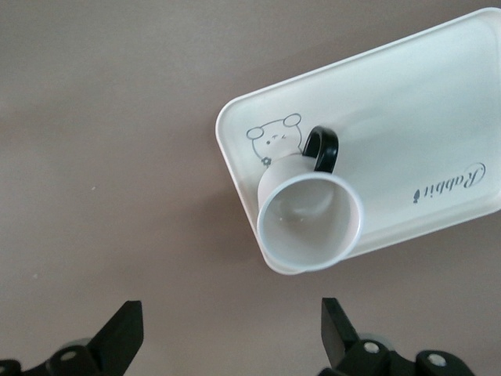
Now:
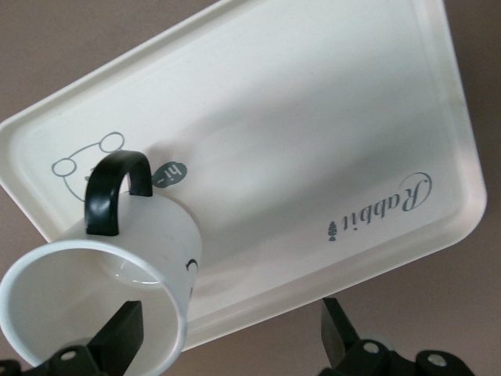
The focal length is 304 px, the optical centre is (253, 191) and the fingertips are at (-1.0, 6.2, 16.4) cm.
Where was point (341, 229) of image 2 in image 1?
[422, 195]
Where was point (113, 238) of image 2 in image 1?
[330, 173]
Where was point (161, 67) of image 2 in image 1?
[338, 76]
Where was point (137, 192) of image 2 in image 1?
[309, 154]
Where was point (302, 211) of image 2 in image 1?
[401, 180]
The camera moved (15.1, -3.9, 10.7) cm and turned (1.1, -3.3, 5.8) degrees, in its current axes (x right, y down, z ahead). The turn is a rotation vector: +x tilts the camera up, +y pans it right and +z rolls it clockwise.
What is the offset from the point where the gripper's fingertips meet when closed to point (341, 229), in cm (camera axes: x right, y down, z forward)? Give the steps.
Same point in image 1: (422, 195)
Lens distortion: small
With the camera's turn undone = (422, 195) rotated by (-1.1, 3.3, -5.8) degrees = (445, 182)
Shift in x = 445 - 341 = 104 px
Pixels from centre = 445 - 253 = 192 px
Depth = (focal length * move right - pixels from centre * move ahead) / shift = (304 * 15.1 - 192 * 10.7) / 104 = (4590.4 - 2054.4) / 104 = 2536 / 104 = 24.4 cm
Right of the camera = (x - centre x) * depth / focal length = (341 - 253) * 24.4 / 304 = 7.1 cm
Down from the camera = (y - centre y) * depth / focal length = (229 - 191) * 24.4 / 304 = 3.0 cm
From the fingertips = (right, down, depth) - fingertips = (7.1, 3.0, 24.4) - (-1.0, 6.2, 16.4) = (8.1, -3.2, 8.0) cm
Would closing now pinch that exact spot? no
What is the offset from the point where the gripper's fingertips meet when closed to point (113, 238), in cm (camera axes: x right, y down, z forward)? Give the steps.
Same point in image 1: (330, 173)
Lens distortion: small
With the camera's turn undone = (330, 173) rotated by (-1.1, 3.3, -5.8) degrees = (347, 170)
Shift in x = 347 - 113 = 234 px
Pixels from centre = 347 - 253 = 94 px
Depth = (focal length * move right - pixels from centre * move ahead) / shift = (304 * 15.1 - 94 * 10.7) / 234 = (4590.4 - 1005.8) / 234 = 3584.6 / 234 = 15.3 cm
Right of the camera = (x - centre x) * depth / focal length = (113 - 253) * 15.3 / 304 = -7.0 cm
Down from the camera = (y - centre y) * depth / focal length = (238 - 191) * 15.3 / 304 = 2.4 cm
From the fingertips = (right, down, depth) - fingertips = (-7.0, 2.4, 15.3) - (-1.0, 6.2, 16.4) = (-6.0, -3.8, -1.1) cm
Would closing now pinch that exact spot? no
